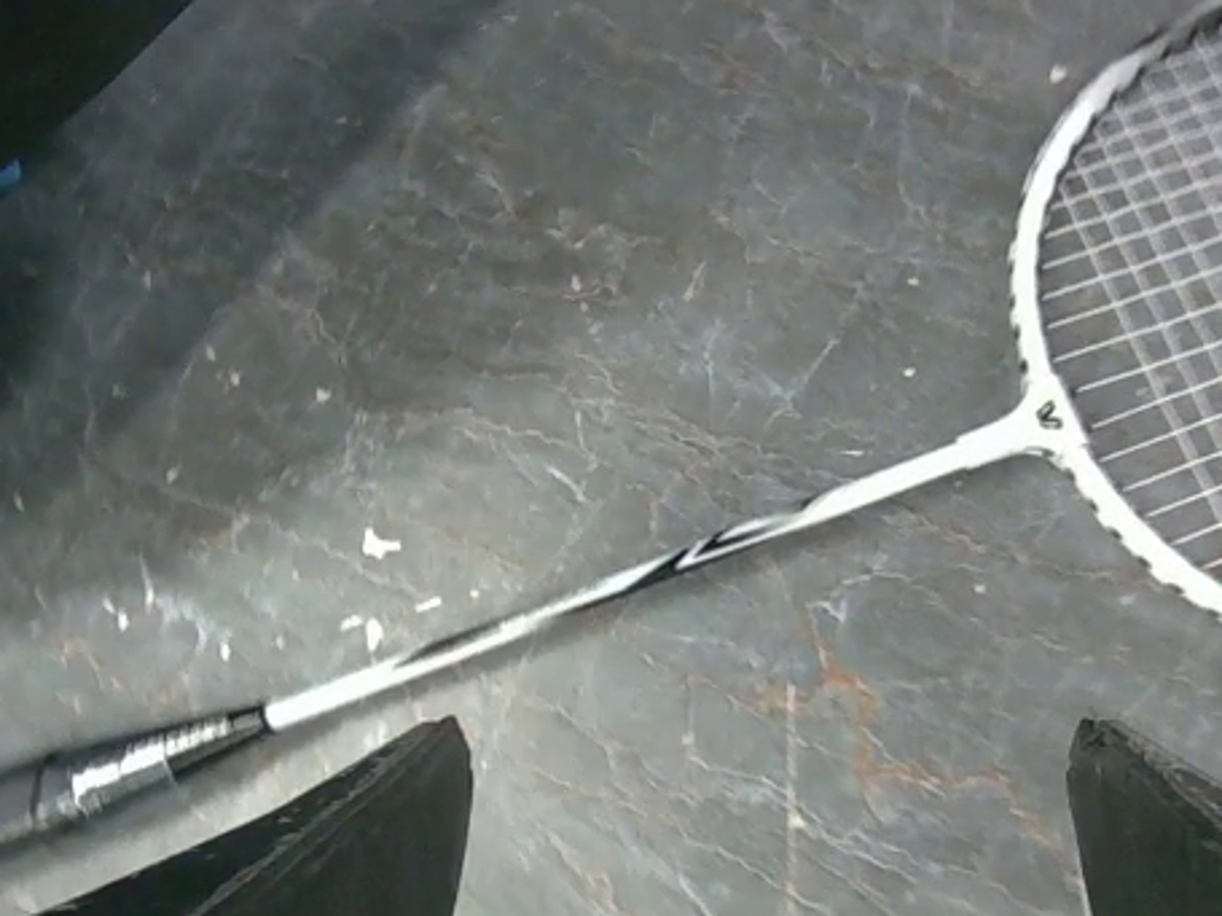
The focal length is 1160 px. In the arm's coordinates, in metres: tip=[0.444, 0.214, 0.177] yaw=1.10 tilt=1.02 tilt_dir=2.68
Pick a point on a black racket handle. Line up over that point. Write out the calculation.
Black racket handle: pixel (71, 785)
Spot straight below the gripper: (790, 755)
Gap right in the picture ≈ -0.182 m
Gap up in the picture ≈ -0.008 m
Picture right, in the arm's axes = (cos(yaw), sin(yaw)) = (cos(1.10), sin(1.10)) = (0.454, 0.891)
Picture up, in the arm's axes = (-sin(yaw), cos(yaw)) = (-0.891, 0.454)
Move = gap right · picture right + gap up · picture up = -0.182 · (0.454, 0.891) + (-0.008) · (-0.891, 0.454) = (-0.076, -0.166) m
Target = tip + move = (0.444, 0.214) + (-0.076, -0.166) = (0.368, 0.048) m
Length of the move = √((-0.076)² + (-0.166)²) = 0.183 m
Already lined up (within 0.02 m)? 0.183 ≥ 0.02, so no
